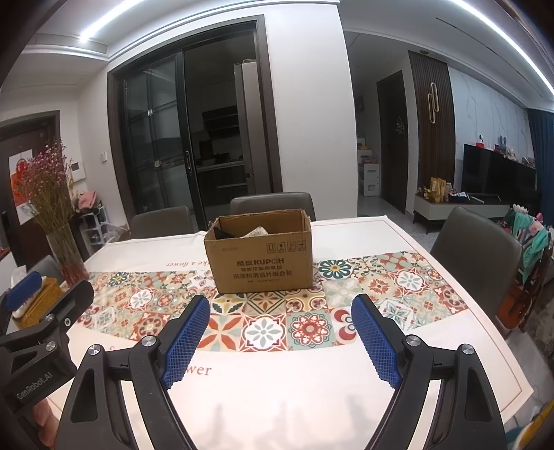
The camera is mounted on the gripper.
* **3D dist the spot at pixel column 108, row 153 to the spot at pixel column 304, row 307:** 2.197 m.
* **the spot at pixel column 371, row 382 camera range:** 0.262 m.
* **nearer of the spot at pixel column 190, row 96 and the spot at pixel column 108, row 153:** The spot at pixel column 108, row 153.
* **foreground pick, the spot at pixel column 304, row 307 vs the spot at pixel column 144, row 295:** The spot at pixel column 304, row 307.
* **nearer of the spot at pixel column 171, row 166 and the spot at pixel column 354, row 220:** The spot at pixel column 354, row 220.
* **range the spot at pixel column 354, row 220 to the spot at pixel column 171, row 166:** 1.609 m.
